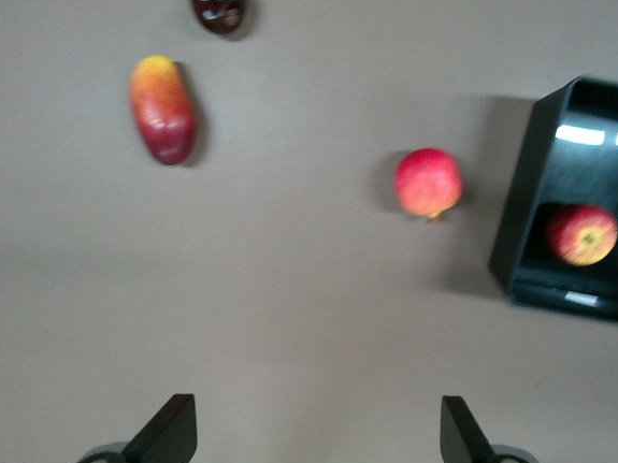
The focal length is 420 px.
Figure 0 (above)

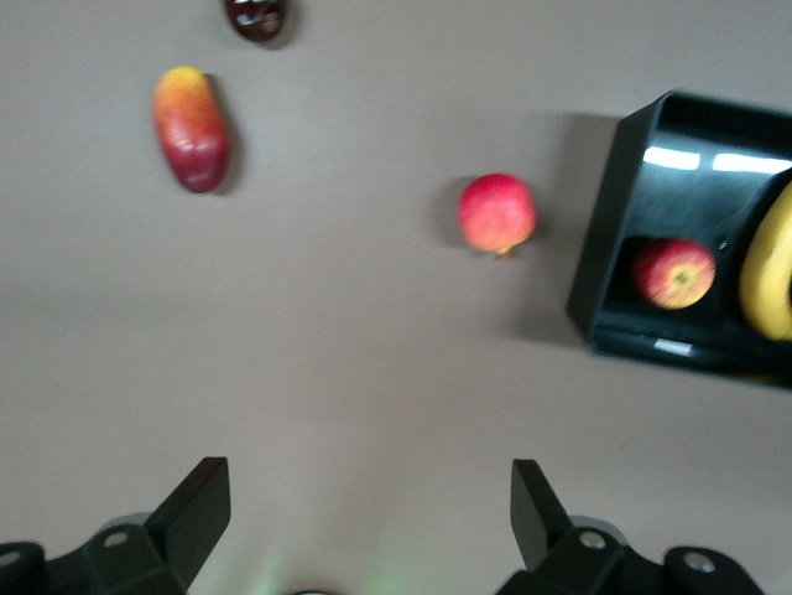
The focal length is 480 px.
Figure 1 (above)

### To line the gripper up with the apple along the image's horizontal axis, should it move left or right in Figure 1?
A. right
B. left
A. right

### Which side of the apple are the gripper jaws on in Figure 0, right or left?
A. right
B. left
B. left

